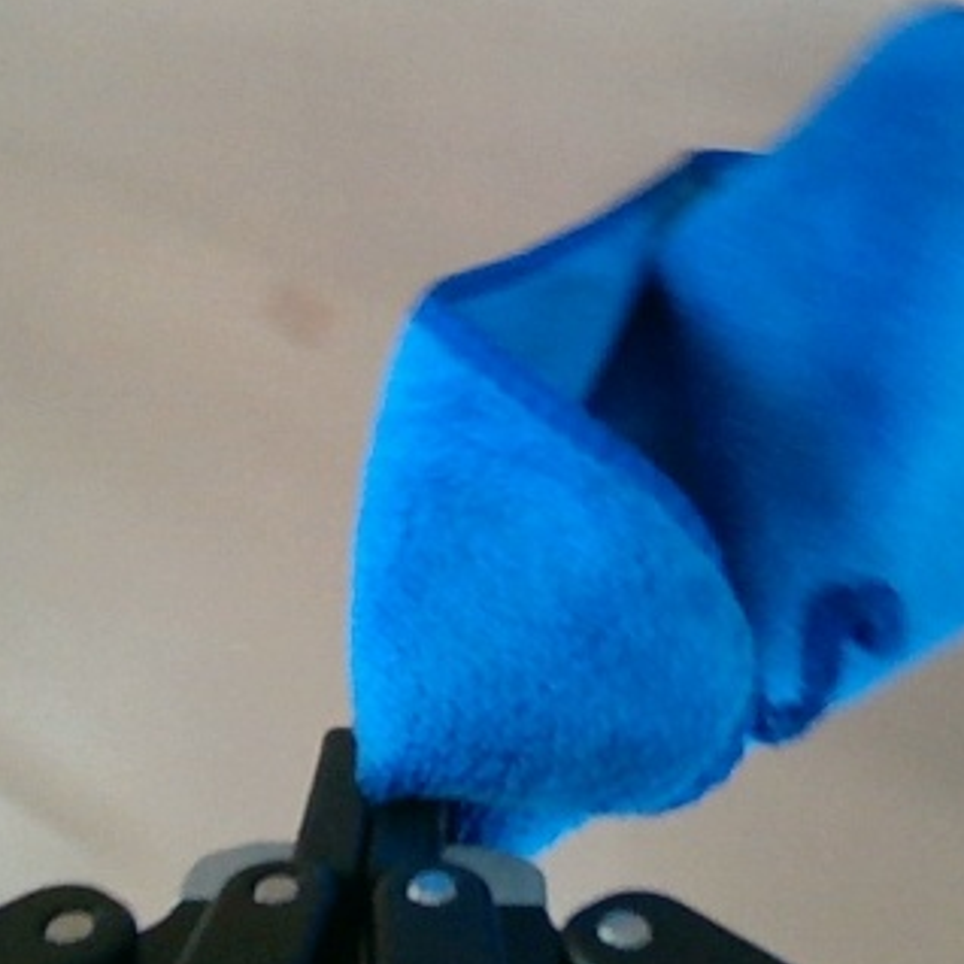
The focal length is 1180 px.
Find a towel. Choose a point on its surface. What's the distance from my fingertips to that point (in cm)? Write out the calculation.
Where the fingertips would meet: pixel (391, 801), depth: about 16.4 cm
Towel: pixel (719, 453), depth: about 18.5 cm
Ahead = object depth - fingertip depth = 18.5 - 16.4 = 2.1 cm
Right of the fingertips: about 5.0 cm
Down from the fingertips: about -4.7 cm
Straight-line distance = sqrt(ahead^2 + right^2 + down^2) = sqrt(2.1^2 + 5.0^2 + (-4.7)^2) = 7.2 cm
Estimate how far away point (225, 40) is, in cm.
50.9
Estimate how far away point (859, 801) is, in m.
0.477
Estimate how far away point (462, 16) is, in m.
0.456
